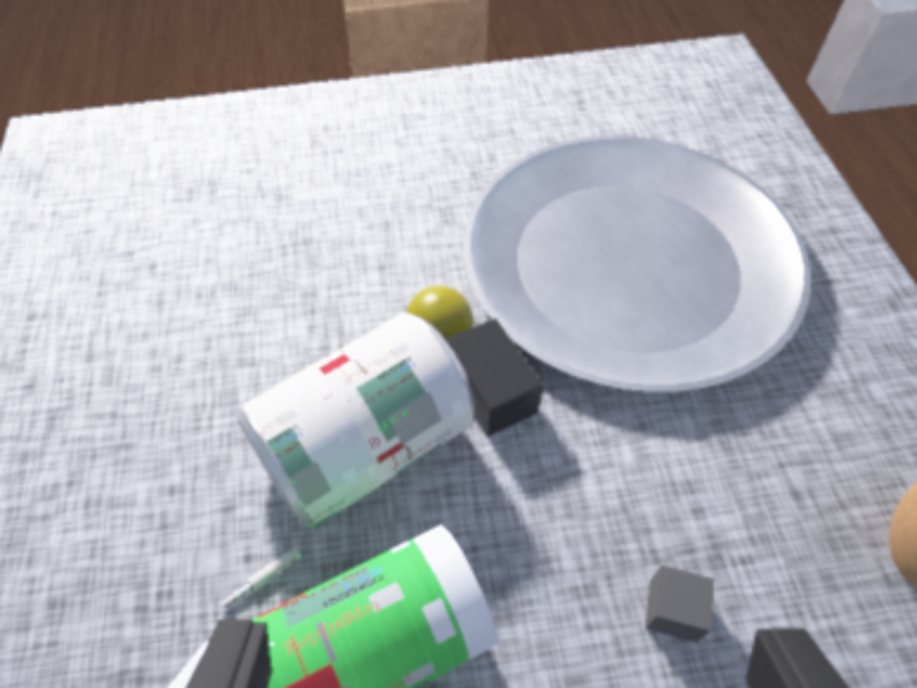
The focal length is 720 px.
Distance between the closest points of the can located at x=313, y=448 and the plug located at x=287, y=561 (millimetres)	14
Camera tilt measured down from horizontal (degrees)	55
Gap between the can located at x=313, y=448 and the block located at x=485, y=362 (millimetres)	7
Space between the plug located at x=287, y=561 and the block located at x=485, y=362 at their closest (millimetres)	124
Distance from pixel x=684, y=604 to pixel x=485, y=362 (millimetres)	159
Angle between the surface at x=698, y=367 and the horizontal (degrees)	27
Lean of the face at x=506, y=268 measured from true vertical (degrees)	69
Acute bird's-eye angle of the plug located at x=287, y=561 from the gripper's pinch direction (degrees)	38
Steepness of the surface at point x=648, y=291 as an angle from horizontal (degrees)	0
